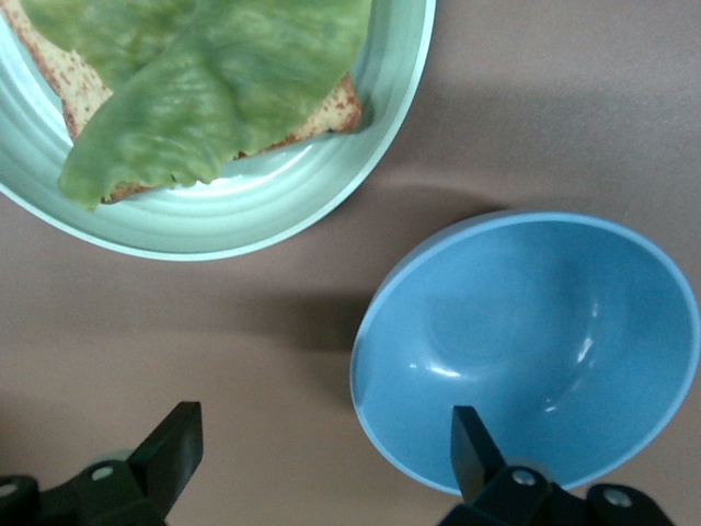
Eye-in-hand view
What is the distance between the camera and the blue bowl located at <536, 350>?
Options: 6.6 cm | 21.2 cm | 11.8 cm
21.2 cm
what depth is the spot at pixel <38, 135> at
Options: 17.6 cm | 31.4 cm
17.6 cm
Taking depth into account, what's the distance between the blue bowl located at <536, 350> and the spot at pixel <21, 213>?
Options: 26.0 cm | 11.9 cm | 56.8 cm
26.0 cm
What's the range from the camera to the spot at pixel <676, 487>?
Options: 13.1 cm | 26.1 cm
26.1 cm
Next, the distance between the spot at pixel <38, 135> and the spot at pixel <495, 205>.
Options: 39.6 cm | 78.2 cm | 20.1 cm
20.1 cm
Quick one: depth of the spot at pixel <174, 410>?
Options: 2.0 cm | 3.8 cm | 14.1 cm | 7.4 cm
14.1 cm
Range to the spot at pixel <21, 213>?
Options: 20.1 cm | 33.2 cm | 12.2 cm | 54.8 cm
20.1 cm
